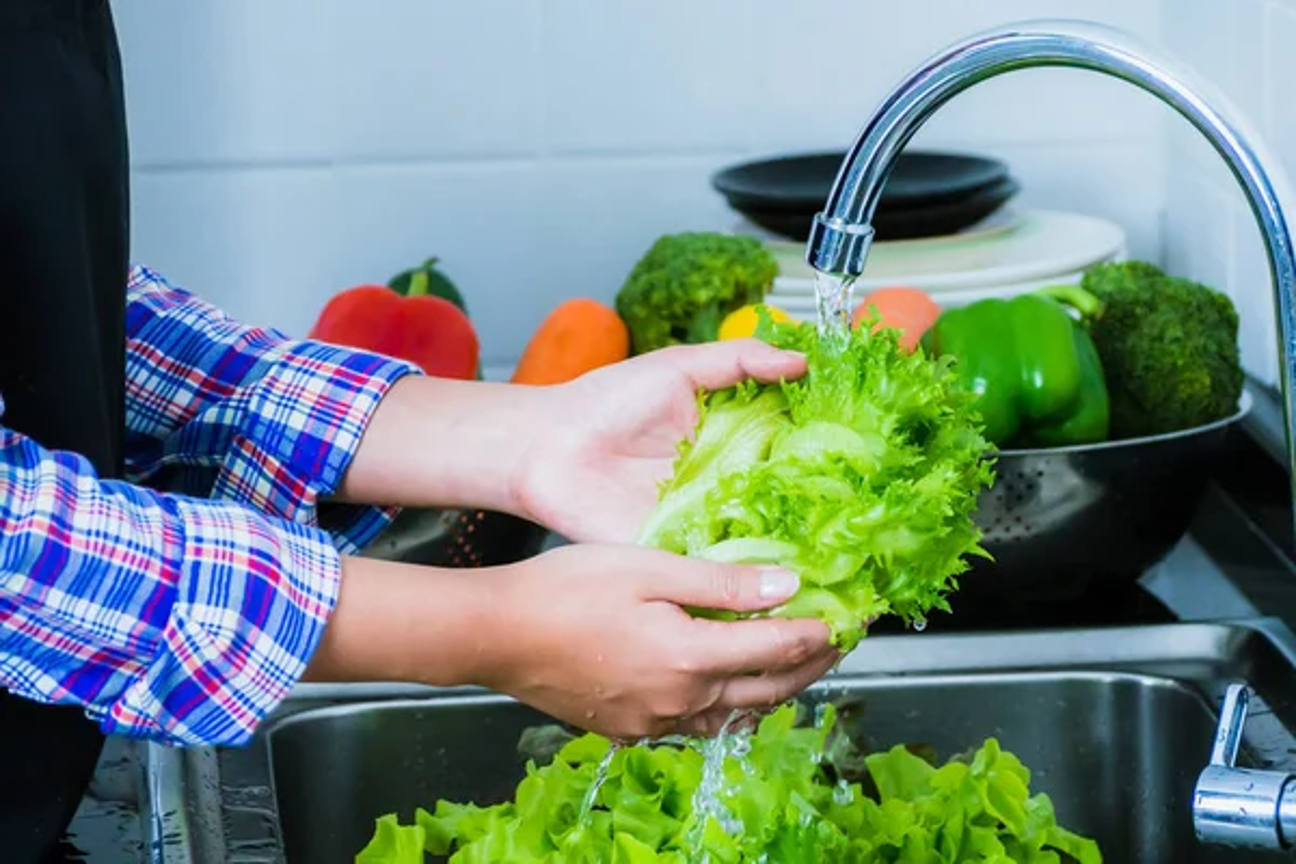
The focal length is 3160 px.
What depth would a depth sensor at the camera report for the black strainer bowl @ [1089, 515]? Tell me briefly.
The black strainer bowl @ [1089, 515] sits 187 cm from the camera.
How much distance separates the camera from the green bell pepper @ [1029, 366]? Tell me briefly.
The green bell pepper @ [1029, 366] sits 188 cm from the camera.
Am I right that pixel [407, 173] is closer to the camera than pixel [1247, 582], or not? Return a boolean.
false
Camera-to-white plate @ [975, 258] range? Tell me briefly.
The white plate @ [975, 258] sits 216 cm from the camera.
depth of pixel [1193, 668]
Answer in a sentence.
In this image, the depth of pixel [1193, 668] is roughly 181 cm.
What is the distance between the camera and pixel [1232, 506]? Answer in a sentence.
Seen from the camera, pixel [1232, 506] lies at a depth of 202 cm.
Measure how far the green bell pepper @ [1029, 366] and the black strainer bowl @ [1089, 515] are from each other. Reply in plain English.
Straight-line distance, the green bell pepper @ [1029, 366] to the black strainer bowl @ [1089, 515]: 10 cm.
